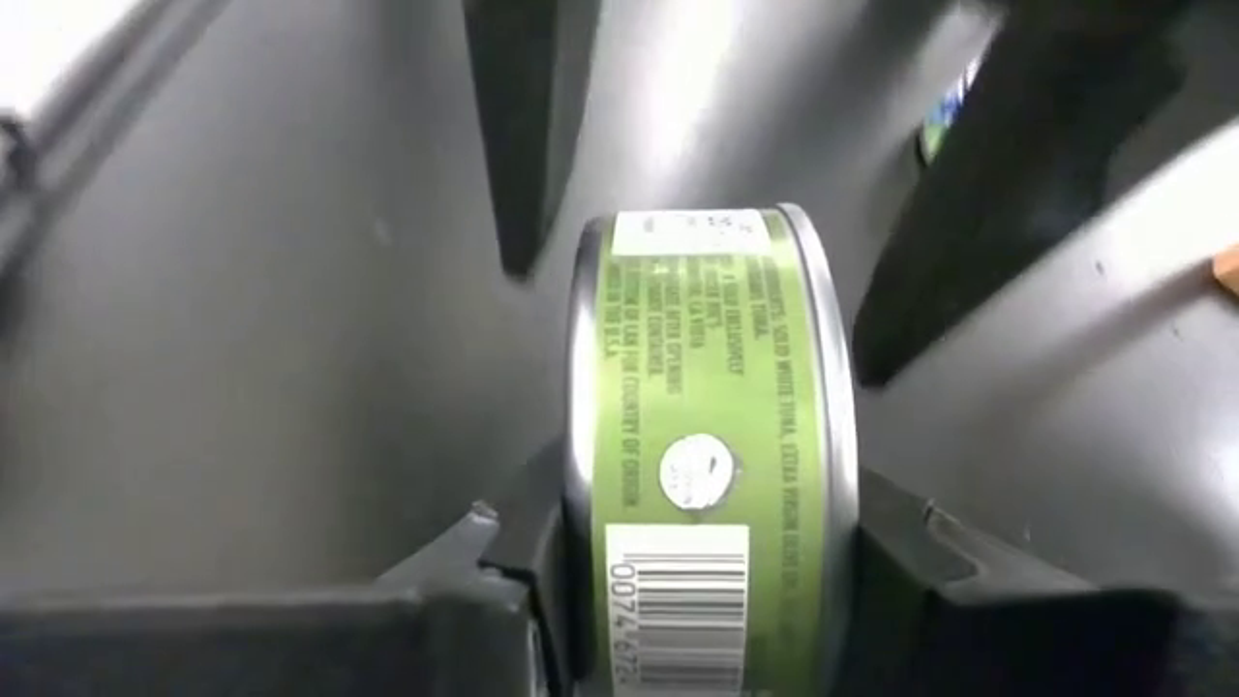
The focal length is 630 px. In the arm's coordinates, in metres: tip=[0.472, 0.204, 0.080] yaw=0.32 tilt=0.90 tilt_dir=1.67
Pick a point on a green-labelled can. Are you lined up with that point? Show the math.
Green-labelled can: at (707, 483)
Where the gripper would land if lowered straight down: (676, 454)
Offset right in the image ≈ -0.009 m, ignoring height (the point only appears right of the landing spot because of the viewpoint)
Offset up in the image ≈ -0.016 m
Image right, in the arm's axes = (cos(yaw), sin(yaw)) = (cos(0.32), sin(0.32)) = (0.949, 0.315)
Image up, in the arm's axes = (-sin(yaw), cos(yaw)) = (-0.315, 0.949)
Move = offset right × image right + offset up × image up = -0.009 × (0.949, 0.315) + (-0.016) × (-0.315, 0.949) = (-0.004, -0.018) m
Target = tip + move = (0.472, 0.204) + (-0.004, -0.018) = (0.468, 0.186) m
Distance to move = √((-0.004)² + (-0.018)²) = 0.018 m
Lined up (within 0.02 m)? 0.018 < 0.02, so yes
